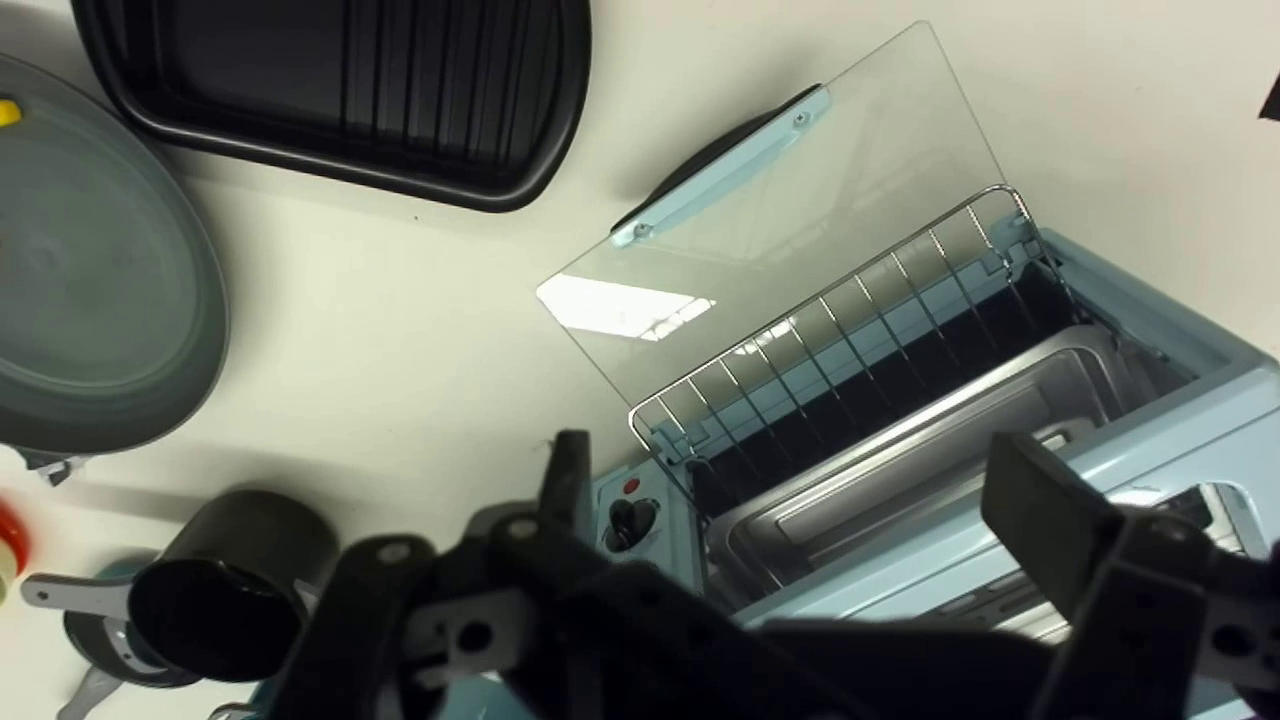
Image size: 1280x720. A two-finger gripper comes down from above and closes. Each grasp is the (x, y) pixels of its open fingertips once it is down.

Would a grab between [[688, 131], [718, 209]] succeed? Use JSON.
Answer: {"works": true}

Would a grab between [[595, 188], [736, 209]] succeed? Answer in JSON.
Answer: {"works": true}

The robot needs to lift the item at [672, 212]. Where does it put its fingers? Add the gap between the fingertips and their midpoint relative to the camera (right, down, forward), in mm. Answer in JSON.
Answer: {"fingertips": [[693, 133], [734, 196]], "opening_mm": 43, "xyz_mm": [40, -111, 413]}

